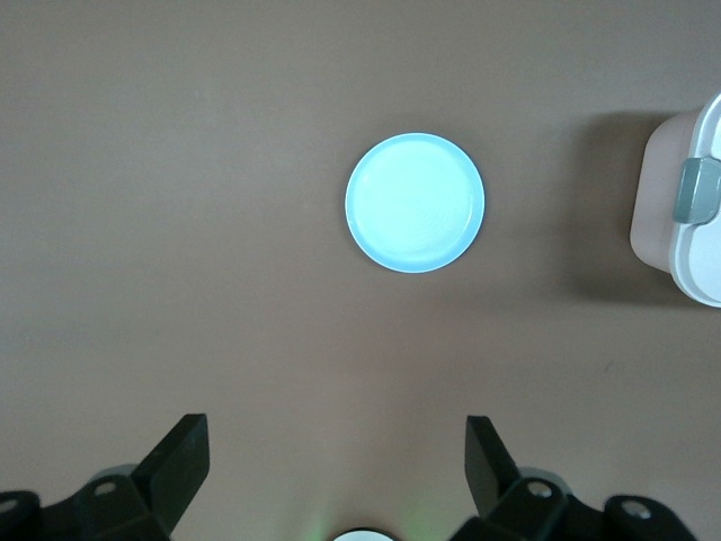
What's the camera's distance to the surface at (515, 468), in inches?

The surface at (515, 468) lies at roughly 4.6 inches from the camera.

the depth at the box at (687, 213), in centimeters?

The distance between the lens and the box at (687, 213) is 44.0 centimeters.

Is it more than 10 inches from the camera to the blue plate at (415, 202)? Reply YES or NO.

YES.

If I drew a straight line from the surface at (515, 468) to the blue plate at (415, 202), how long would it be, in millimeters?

As the crow flies, the surface at (515, 468) to the blue plate at (415, 202) is 501 millimeters.

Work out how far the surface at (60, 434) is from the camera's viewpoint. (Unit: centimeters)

From the lens, the surface at (60, 434) is about 70.3 centimeters away.

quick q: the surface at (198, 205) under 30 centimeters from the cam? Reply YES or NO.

NO.

